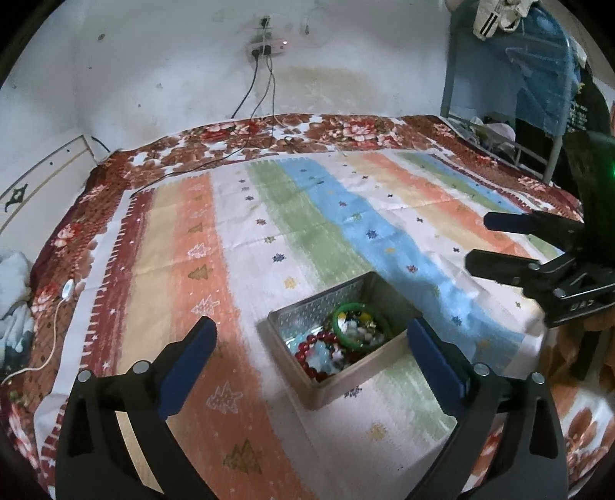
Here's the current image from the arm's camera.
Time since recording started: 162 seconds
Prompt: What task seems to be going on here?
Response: Handling small items in a box

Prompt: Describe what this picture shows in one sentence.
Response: An open box of beads and a green ring-shaped item sits on a bed with a striped, star-patterned cover, with black gripper fingers in the foreground and another black gripper at the right.

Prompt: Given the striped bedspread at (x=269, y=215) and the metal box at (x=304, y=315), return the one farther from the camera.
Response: striped bedspread

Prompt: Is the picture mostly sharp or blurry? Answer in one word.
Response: Sharp

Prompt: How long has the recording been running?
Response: 162 seconds

